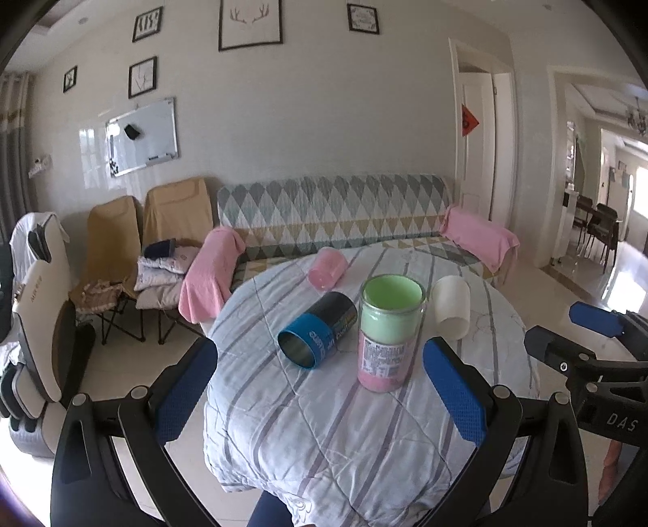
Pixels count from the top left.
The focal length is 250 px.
Question: If the image were rotated by 180 degrees, would the white roll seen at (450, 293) lie to the left or right of the pink cup?
Answer: left

Question: If a spotlight sweeping sideways lit the pink cup first and then the white roll, which way was it moving, right or left?
Answer: right

